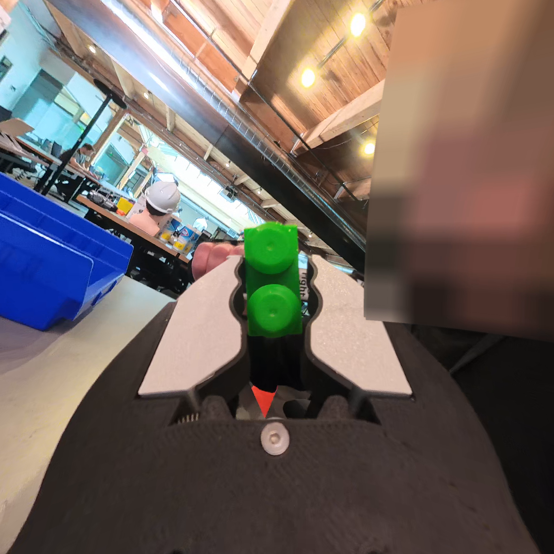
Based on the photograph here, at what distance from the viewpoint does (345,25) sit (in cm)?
230.3

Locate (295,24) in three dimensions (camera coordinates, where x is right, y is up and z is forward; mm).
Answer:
(197, 2755, 2534)

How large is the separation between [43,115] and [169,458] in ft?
24.191

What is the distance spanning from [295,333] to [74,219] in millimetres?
484

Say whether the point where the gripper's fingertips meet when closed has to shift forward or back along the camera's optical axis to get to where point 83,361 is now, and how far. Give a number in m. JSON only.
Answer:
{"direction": "forward", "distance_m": 0.119}

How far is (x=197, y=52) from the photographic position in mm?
3354

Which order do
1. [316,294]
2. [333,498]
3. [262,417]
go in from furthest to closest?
[262,417], [316,294], [333,498]

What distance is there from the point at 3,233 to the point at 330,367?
1.099 feet

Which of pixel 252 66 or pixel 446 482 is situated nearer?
pixel 446 482

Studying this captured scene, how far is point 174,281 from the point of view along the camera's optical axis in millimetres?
2249

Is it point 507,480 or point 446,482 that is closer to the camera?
point 446,482

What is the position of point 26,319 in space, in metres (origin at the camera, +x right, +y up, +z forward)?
(-0.278, -0.047, 0.258)

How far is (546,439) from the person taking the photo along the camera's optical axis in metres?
0.197

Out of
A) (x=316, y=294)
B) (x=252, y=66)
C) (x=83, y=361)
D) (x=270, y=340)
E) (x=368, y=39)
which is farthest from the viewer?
(x=252, y=66)

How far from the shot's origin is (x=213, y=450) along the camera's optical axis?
4.7 centimetres

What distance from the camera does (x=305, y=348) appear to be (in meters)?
0.073

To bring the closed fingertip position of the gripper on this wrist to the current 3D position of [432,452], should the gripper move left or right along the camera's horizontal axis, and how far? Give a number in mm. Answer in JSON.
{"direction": "right", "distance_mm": 34}

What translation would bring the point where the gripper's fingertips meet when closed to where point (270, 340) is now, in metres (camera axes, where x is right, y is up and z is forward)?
(-0.012, -0.131, 0.295)

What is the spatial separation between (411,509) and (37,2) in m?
7.491

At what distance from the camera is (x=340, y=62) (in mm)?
2657

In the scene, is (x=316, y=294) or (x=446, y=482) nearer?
(x=446, y=482)

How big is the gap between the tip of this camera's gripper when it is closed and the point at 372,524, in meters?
0.117

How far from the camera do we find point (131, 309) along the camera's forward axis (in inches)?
17.60

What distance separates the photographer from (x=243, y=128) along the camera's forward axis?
11.548 ft

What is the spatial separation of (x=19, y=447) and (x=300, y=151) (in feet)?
14.347

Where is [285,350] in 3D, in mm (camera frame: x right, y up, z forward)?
(16, -137, 435)

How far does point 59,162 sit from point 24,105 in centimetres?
293.2
